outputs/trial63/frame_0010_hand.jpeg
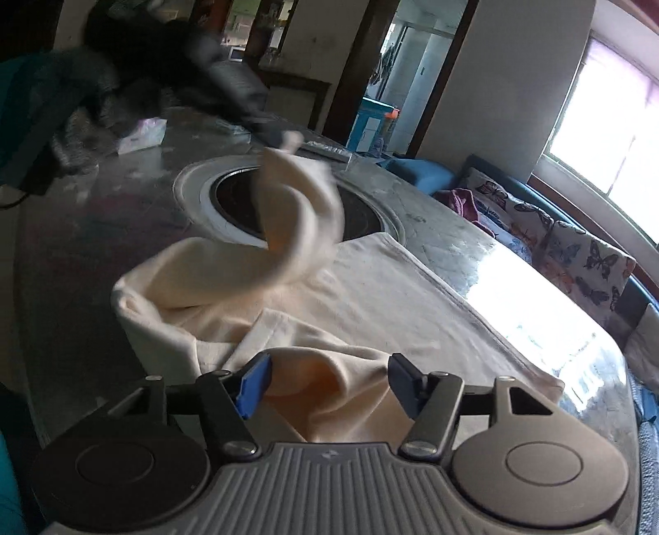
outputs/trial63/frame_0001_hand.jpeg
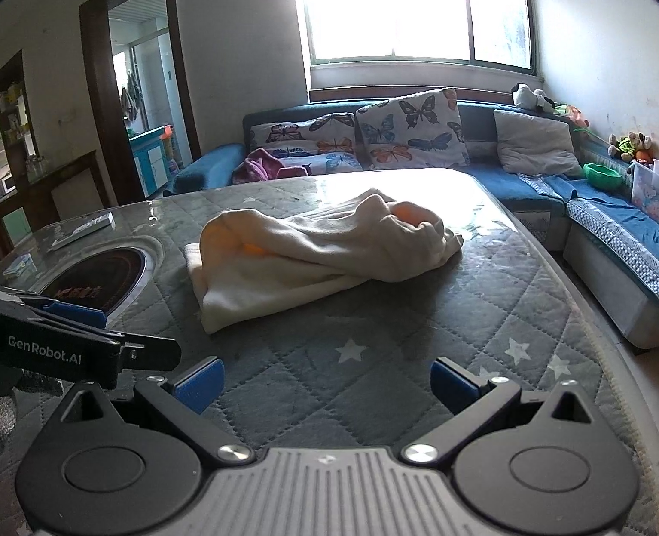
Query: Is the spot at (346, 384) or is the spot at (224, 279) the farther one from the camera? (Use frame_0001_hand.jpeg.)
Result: The spot at (224, 279)
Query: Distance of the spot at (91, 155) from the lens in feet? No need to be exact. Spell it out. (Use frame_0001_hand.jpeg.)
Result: Six feet
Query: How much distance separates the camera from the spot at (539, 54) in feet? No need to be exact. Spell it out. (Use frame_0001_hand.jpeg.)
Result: Six feet
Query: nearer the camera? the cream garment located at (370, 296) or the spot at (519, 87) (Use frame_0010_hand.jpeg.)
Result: The cream garment located at (370, 296)
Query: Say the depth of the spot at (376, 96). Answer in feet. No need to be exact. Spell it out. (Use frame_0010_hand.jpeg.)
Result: Thirteen feet
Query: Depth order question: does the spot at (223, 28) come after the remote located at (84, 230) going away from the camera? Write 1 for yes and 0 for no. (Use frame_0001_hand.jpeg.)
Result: 1
